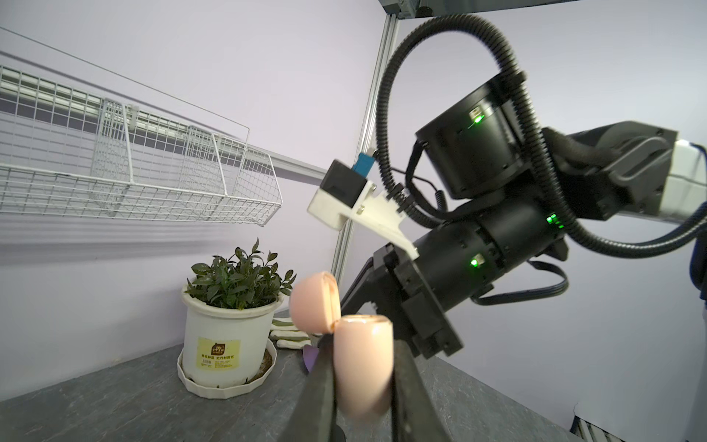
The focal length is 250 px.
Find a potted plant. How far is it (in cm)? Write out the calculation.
Pixel: (236, 290)
Opposite edges: (183, 293), (269, 329)
Apparent span = √((269 - 183)² + (329 - 293)²) = 93 px
Actual span ≈ 14.8 cm
Depth = focal length · actual span / apparent span = 250 · 14.8 / 93 = 39.8 cm
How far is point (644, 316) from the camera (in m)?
0.53
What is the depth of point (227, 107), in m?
0.49
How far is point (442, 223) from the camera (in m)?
0.20
